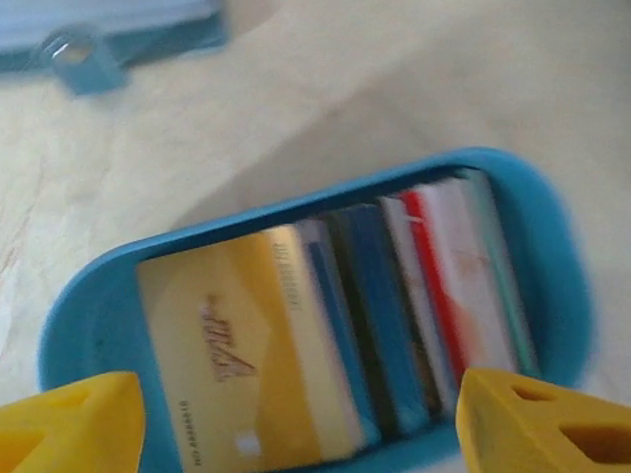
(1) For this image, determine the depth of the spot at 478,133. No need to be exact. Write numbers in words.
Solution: Two hundred thirty-nine millimetres
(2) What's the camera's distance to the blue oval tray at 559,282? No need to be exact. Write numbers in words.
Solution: Two hundred seven millimetres
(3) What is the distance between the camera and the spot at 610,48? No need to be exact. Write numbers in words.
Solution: Two hundred fifty-five millimetres
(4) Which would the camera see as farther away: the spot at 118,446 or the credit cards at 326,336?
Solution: The credit cards at 326,336
